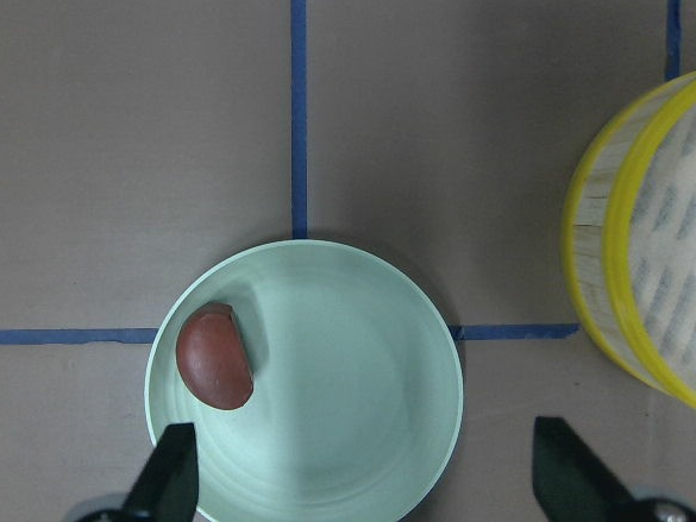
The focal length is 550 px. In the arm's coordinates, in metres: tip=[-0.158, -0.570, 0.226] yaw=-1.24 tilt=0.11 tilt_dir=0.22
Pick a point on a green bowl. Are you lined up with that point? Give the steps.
Green bowl: at (343, 435)
Where the gripper would land: (336, 325)
Gap right in the image ≈ 0.003 m
Gap up in the image ≈ -0.075 m
Image right, in the arm's axes = (cos(yaw), sin(yaw)) = (cos(-1.24), sin(-1.24)) = (0.325, -0.946)
Image up, in the arm's axes = (-sin(yaw), cos(yaw)) = (0.946, 0.325)
Move = gap right * image right + gap up * image up = 0.003 * (0.325, -0.946) + (-0.075) * (0.946, 0.325) = (-0.070, -0.027) m
New position = tip + move = (-0.158, -0.570) + (-0.070, -0.027) = (-0.228, -0.597) m
Length of the move = sqrt((-0.070)^2 + (-0.027)^2) = 0.075 m
Lined up (within 0.02 m)? 0.075 >= 0.02, so no
